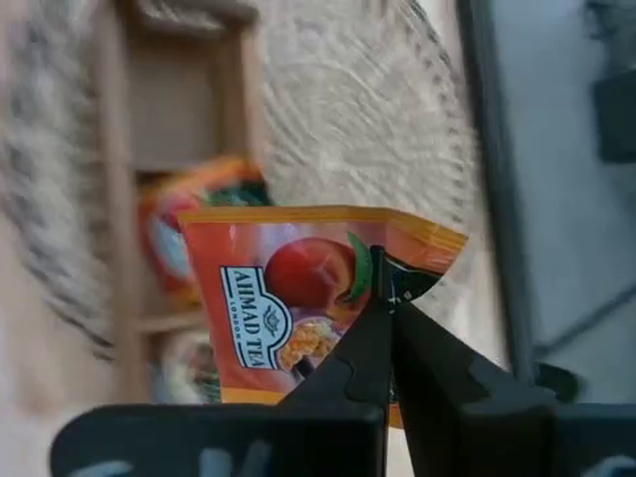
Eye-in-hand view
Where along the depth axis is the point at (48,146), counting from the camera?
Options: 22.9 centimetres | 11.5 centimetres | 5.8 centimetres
22.9 centimetres
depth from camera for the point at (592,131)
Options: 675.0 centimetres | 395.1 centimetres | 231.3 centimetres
231.3 centimetres
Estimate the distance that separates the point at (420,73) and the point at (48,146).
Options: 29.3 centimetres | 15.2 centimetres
29.3 centimetres
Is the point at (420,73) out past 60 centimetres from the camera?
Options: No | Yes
No
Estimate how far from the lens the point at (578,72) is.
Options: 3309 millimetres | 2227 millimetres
2227 millimetres
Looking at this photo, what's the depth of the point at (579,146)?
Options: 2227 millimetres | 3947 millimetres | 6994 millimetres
2227 millimetres
